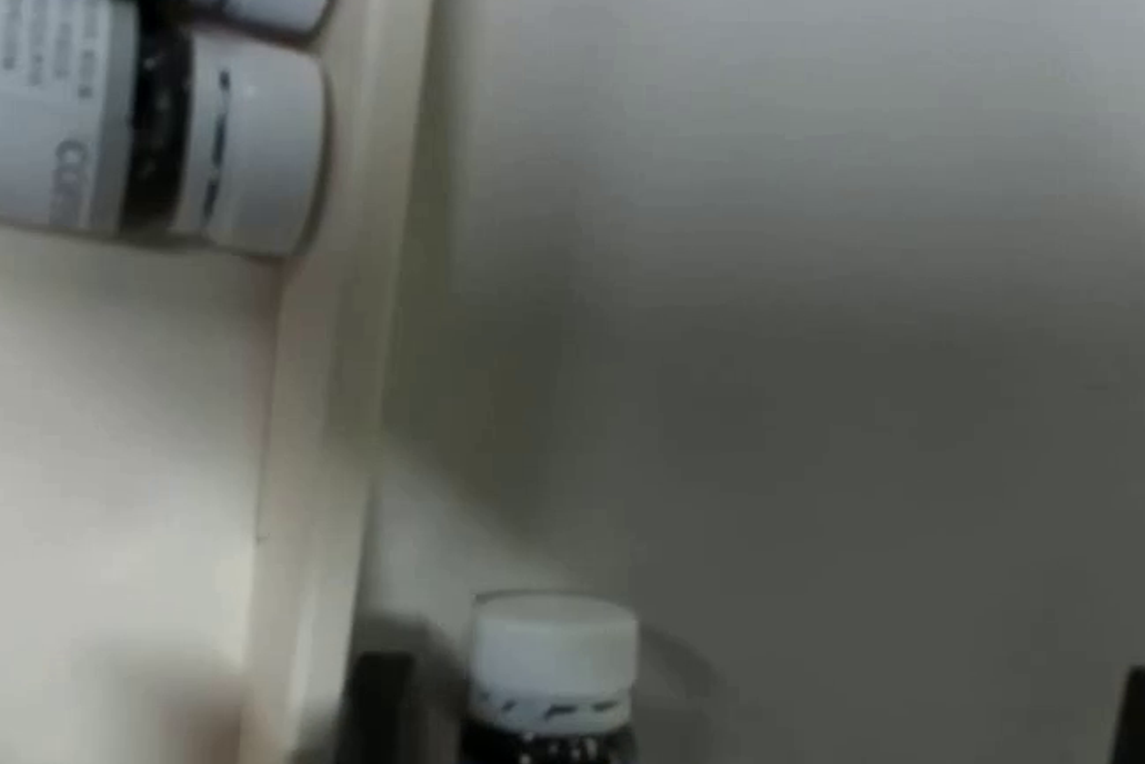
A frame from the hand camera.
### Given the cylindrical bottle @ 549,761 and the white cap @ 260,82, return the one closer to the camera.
The white cap.

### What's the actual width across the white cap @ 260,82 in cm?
About 1.4 centimeters.

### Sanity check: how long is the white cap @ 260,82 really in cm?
About 2.1 centimeters.

